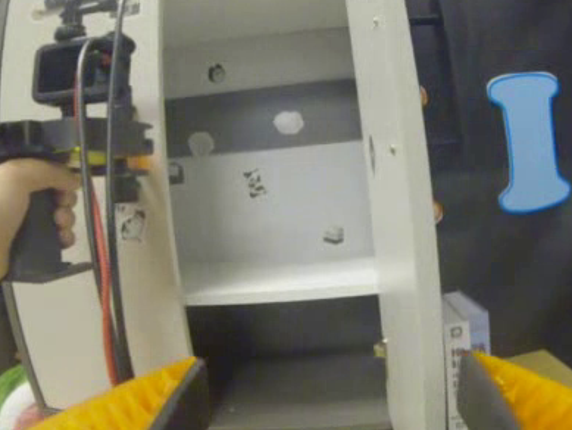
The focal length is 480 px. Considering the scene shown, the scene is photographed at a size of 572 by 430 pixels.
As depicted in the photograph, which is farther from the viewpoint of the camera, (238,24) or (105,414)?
(238,24)

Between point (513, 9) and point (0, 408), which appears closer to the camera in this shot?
point (0, 408)

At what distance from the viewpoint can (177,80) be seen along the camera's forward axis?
83.2cm

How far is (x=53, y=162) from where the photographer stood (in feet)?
1.04

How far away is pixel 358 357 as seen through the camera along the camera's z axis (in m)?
0.81

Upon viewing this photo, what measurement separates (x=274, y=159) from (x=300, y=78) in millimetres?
170

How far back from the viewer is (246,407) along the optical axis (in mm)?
660

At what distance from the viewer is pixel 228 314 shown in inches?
34.23

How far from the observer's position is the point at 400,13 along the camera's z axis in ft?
0.84

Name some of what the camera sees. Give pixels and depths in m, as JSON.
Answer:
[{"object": "small white box", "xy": [456, 330], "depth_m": 0.542}, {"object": "shoe cabinet", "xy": [209, 140], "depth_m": 0.838}]

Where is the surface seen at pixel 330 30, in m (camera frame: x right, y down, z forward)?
(0.075, -0.374, 0.785)

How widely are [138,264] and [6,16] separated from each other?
44.8cm

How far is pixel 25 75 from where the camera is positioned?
1.796 feet

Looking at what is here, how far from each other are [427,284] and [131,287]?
40.0cm

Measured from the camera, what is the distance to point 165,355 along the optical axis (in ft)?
1.82

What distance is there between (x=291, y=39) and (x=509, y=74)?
431 mm

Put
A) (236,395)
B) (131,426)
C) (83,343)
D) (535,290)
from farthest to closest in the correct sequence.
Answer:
1. (535,290)
2. (236,395)
3. (83,343)
4. (131,426)

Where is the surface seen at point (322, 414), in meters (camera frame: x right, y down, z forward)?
(0.045, 0.322, 0.615)
